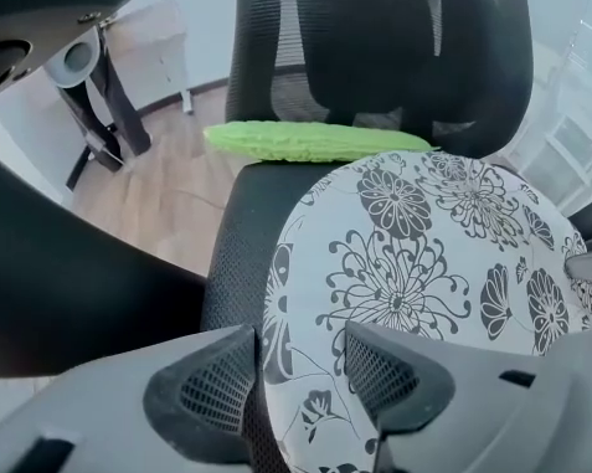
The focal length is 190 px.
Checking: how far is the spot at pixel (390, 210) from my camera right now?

About 153 mm from the camera.

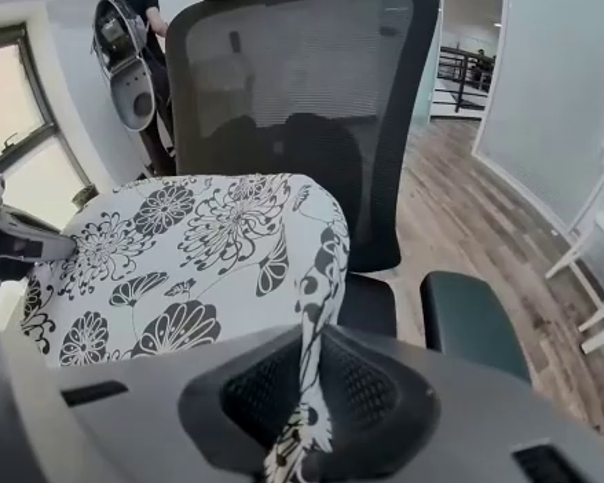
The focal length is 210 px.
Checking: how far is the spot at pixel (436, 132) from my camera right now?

About 1815 mm from the camera.

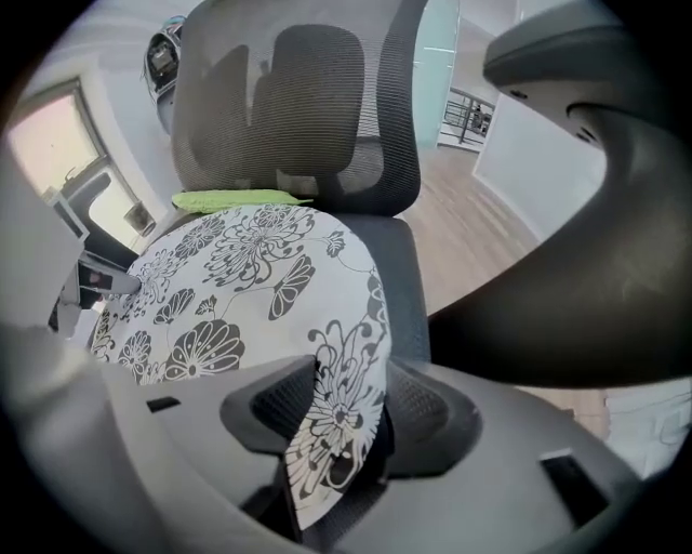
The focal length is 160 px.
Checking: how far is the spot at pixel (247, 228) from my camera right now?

About 206 mm from the camera.

